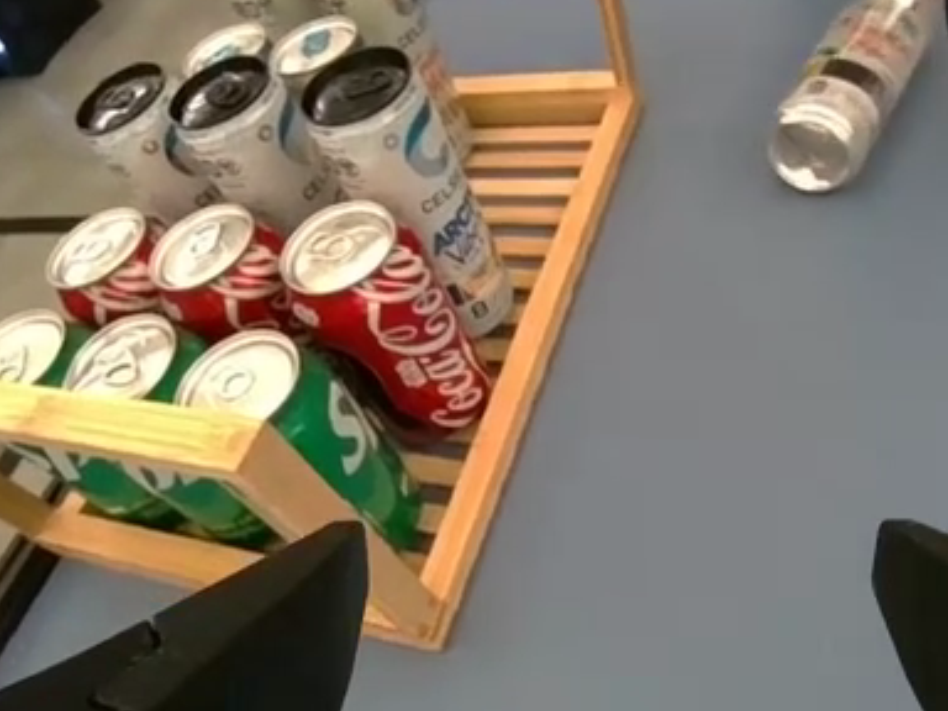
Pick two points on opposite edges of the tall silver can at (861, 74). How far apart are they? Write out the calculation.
Physical span ≈ 5.1 cm
Endpoints: (815, 50), (900, 96)
Span in the image = √((900 − 815)² + (96 − 50)²) = 97 px
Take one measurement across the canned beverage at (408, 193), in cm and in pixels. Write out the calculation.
Physical span ≈ 14.6 cm
Endpoints: (342, 60), (478, 334)
Span in the image = √((478 − 342)² + (334 − 60)²) = 306 px
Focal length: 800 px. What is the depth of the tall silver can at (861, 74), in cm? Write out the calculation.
Depth = focal length × physical span ÷ span in the image = 800 × 5.1 ÷ 97 = 42.1 cm
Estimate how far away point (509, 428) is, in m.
0.387
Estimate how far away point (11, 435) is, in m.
0.250
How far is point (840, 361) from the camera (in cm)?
39.1
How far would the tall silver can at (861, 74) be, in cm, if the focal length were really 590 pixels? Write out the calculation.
Depth = focal length × physical span ÷ span in the image = 590 × 5.1 ÷ 97 = 31.0 cm
